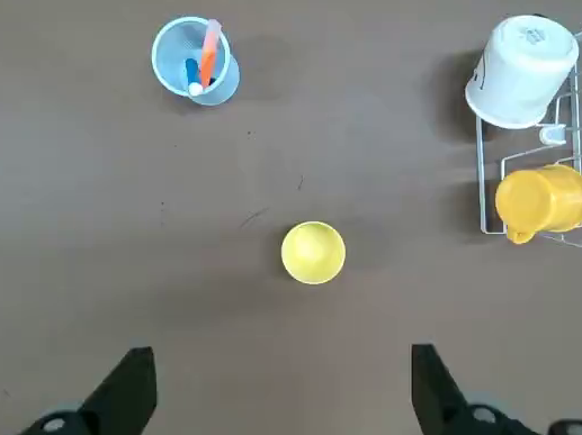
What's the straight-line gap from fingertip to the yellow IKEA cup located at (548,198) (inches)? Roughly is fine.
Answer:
15
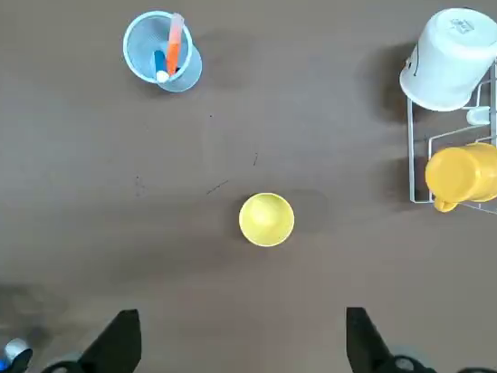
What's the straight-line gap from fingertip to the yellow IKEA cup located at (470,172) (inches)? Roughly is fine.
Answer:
14
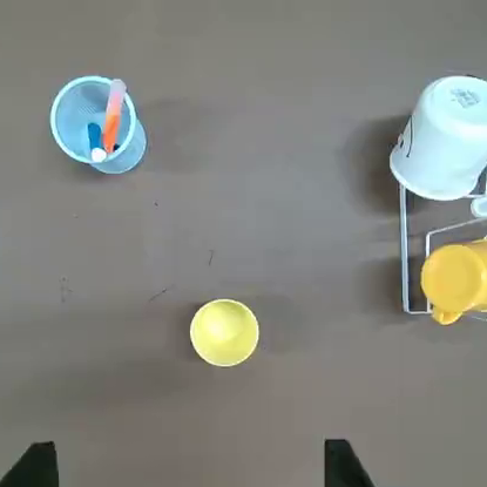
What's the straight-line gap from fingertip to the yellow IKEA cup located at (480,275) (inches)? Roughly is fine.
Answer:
14
